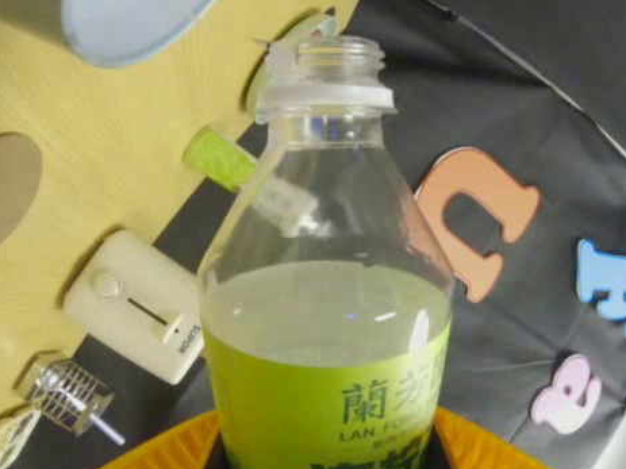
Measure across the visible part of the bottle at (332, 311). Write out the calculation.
Actual size ≈ 5.6 cm
Opposite edges: (200, 300), (451, 321)
Size in pixels = √((451 − 200)² + (321 − 300)²) = 252 px
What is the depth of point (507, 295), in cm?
90.8
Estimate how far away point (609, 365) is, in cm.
101.4
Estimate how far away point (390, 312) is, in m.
0.09
